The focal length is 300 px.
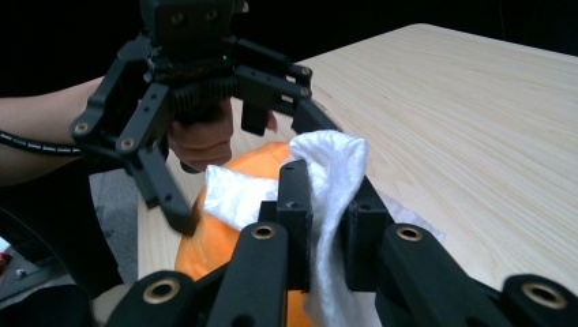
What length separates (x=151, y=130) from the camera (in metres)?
0.153

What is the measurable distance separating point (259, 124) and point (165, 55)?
2.94 inches

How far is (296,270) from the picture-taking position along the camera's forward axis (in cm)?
7.6

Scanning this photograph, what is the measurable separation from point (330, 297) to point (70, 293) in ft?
1.246

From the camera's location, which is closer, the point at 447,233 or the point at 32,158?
the point at 447,233

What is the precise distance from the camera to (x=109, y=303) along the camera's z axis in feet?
1.100

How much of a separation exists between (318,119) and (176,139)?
0.104m

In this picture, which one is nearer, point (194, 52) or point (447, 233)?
point (194, 52)

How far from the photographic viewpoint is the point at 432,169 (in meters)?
0.288

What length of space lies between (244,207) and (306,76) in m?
0.121

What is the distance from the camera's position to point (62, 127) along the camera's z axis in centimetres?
26.3

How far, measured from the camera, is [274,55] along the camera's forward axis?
0.204 meters

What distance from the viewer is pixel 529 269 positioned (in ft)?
0.655

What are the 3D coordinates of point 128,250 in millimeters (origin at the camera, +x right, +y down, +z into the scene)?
(-617, 335, 1138)

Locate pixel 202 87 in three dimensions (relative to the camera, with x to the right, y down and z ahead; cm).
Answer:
(-5.4, -4.7, 18.5)

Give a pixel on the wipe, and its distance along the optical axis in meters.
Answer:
(334, 157), 0.092 meters

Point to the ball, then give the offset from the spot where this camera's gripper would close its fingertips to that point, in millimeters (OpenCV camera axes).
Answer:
[210,245], offset (-40, 26, 5)

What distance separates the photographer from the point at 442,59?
47.4 cm

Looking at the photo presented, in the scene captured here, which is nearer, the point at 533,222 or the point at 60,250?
the point at 533,222
